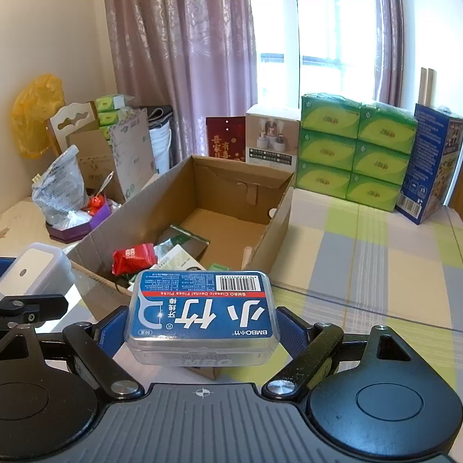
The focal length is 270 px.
Query: Given that the blue label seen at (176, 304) won't move, must the cardboard box seen at (273, 129) go left or right to reach it?
Result: Left
Query: How does the cardboard box seen at (273, 129) compare with the blue label in distance from the camera? Answer farther or closer.
Result: Farther
Query: So to get the red packet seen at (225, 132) to the blue label, are we moving it closer to the camera or farther from the camera?
Result: Closer
Query: In image coordinates, must the red packet move up or down to reach the blue label?
Result: Down
